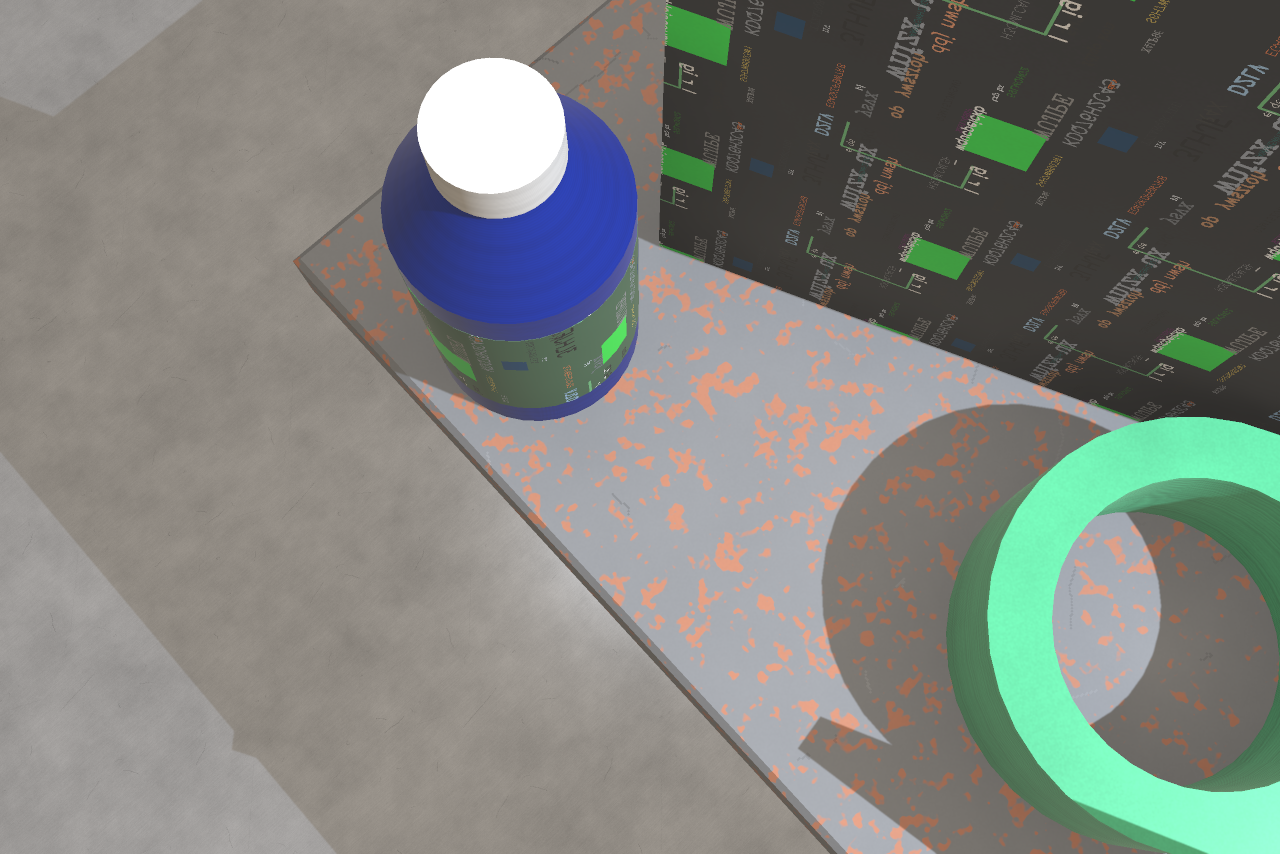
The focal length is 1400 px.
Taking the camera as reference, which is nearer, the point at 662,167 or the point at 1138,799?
the point at 1138,799

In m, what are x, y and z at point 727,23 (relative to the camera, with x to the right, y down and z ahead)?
(0.018, -0.081, 0.282)

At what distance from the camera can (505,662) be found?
40.90 inches

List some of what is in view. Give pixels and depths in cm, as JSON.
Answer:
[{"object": "bottle", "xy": [517, 239], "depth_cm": 30.0}]

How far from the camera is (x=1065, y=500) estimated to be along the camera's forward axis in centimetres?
34.9

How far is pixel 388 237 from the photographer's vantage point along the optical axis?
32.0 centimetres

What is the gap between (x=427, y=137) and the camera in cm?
28.4

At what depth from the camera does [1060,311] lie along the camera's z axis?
13.84 inches

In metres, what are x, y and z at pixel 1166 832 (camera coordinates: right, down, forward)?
(0.124, 0.095, 0.330)

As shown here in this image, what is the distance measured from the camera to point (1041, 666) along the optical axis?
33.9cm

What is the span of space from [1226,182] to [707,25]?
0.347ft

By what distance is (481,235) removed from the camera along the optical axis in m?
0.299

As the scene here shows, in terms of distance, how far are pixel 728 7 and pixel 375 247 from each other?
17.2cm

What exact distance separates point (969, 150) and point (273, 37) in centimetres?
98.0

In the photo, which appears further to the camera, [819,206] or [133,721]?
[133,721]

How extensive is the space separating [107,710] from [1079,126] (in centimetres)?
93.7

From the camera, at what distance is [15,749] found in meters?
1.025

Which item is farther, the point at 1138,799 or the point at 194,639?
the point at 194,639
